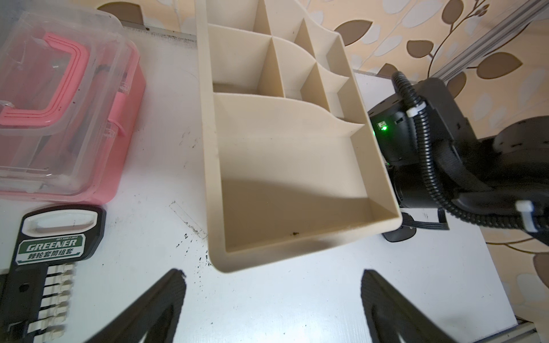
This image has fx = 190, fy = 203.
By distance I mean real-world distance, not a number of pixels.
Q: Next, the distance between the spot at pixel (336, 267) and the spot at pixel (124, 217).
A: 0.399 meters
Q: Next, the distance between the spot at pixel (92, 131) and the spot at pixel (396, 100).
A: 0.375 meters
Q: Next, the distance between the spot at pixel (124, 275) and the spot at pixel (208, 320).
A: 0.145 meters
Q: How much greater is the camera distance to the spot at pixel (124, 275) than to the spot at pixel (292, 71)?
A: 0.093 meters
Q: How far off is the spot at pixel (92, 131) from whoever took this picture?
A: 0.255 meters
